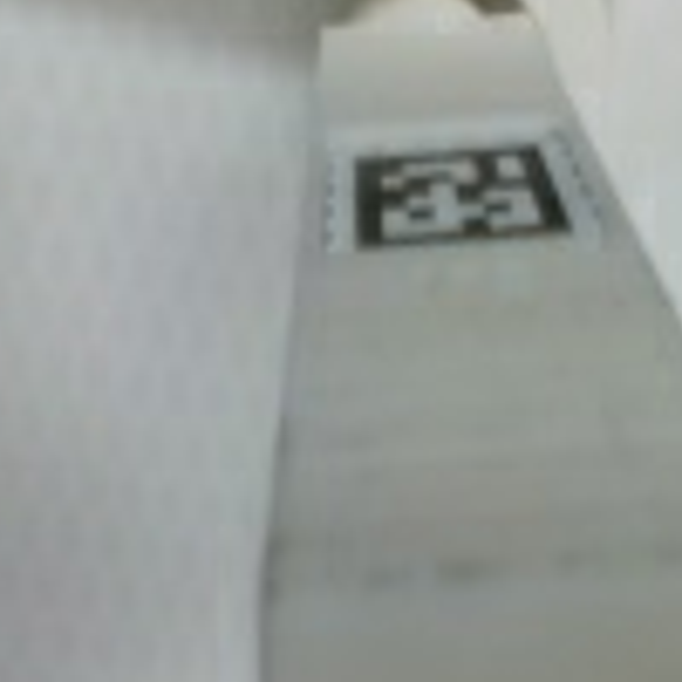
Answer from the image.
Q: Please determine how far apart the point at column 228, row 412 and the point at column 194, row 10 are. Answer in mm.
A: 41 mm
Q: Please tell me the depth of the point at column 187, row 624 as seen from the camera. Answer in mm.
A: 204 mm
Q: Which is nearer to the camera, would you say: the point at column 528, row 17 or the point at column 194, row 10?
A: The point at column 528, row 17
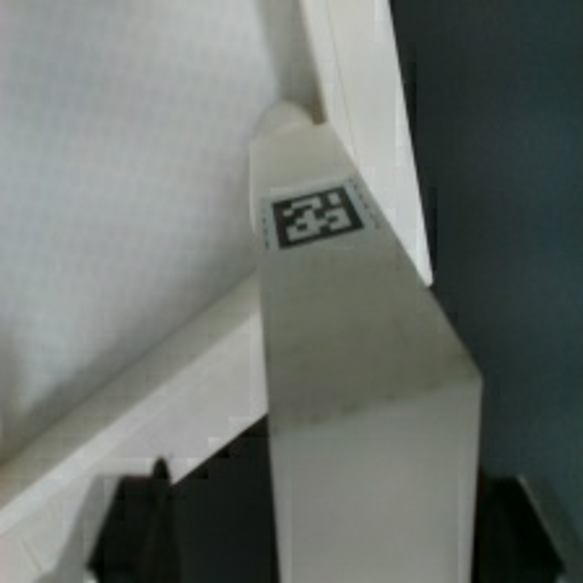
Q: Please determine how far apart the point at column 352, row 251 and the point at column 365, row 350 are. Answer in mm.
A: 26 mm
Q: Please tell me the depth of the point at column 519, row 167 as seen from the camera. Answer in mm.
A: 204 mm
Q: Which is nearer to the camera, would you say: the point at column 152, row 342 or the point at column 352, row 251?
A: The point at column 352, row 251
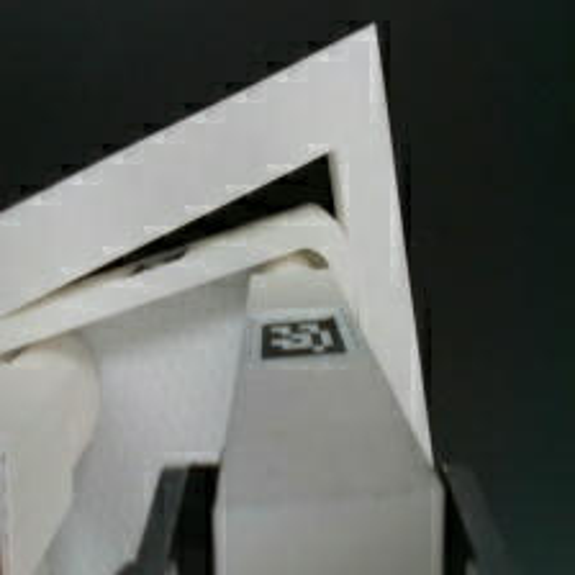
Q: Please determine how far apart the point at column 411, row 383 and the point at column 175, row 317 are. Answer in mm.
A: 103 mm
Q: Please tell me the depth of the point at column 121, row 173 as seen from the camera. Answer in mm.
A: 147 mm
Q: Which is nearer to the camera, would you say: the point at column 196, row 424 or the point at column 255, row 178?
A: The point at column 255, row 178
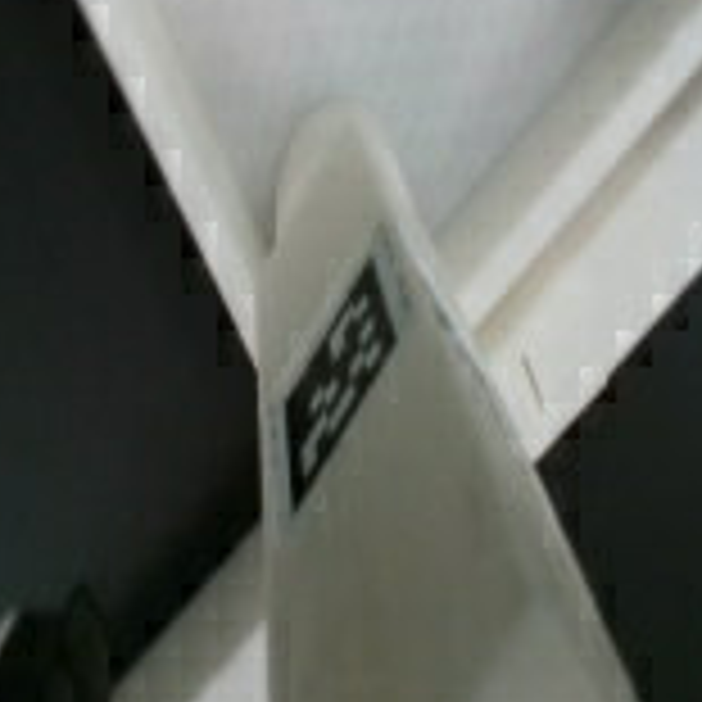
Q: Please determine how far apart the point at column 52, row 468 and the point at column 527, row 296 are. Answer in mm.
A: 128 mm
Q: Please tell me the depth of the point at column 178, row 61 as seen from the camera. Answer in mm.
A: 174 mm
Q: Which is nearer to the camera, would you say: the point at column 527, row 296 or the point at column 681, row 351?
A: The point at column 527, row 296
